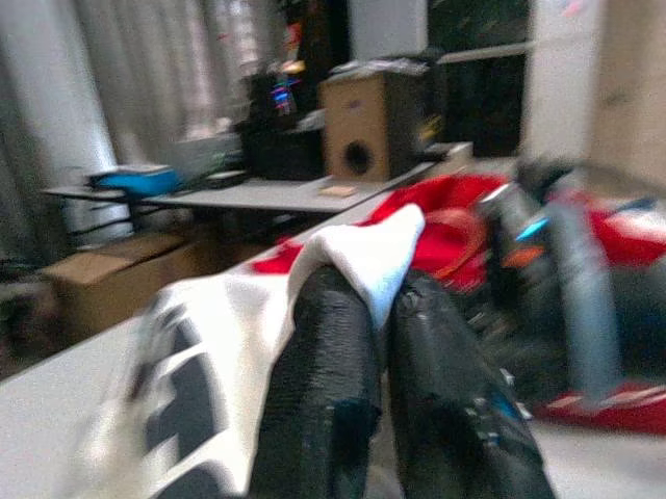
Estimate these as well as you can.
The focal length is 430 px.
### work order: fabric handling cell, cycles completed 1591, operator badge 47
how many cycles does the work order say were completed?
1591 cycles

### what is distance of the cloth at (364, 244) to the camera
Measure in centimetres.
It's about 8 centimeters away.

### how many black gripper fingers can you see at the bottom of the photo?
there are two black gripper fingers.

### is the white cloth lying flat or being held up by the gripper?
held up by the gripper

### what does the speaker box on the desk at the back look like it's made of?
it looks like it's made of wood or a wood-like board.

